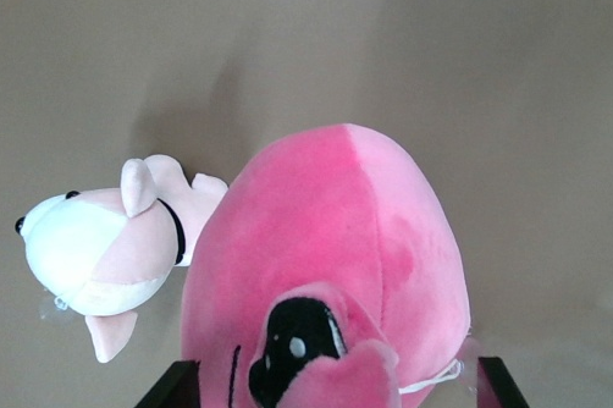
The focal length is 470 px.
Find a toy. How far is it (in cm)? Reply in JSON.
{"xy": [326, 308], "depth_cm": 13.8}
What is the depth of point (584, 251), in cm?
57.4
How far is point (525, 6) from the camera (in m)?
0.475
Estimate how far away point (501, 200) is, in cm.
54.3
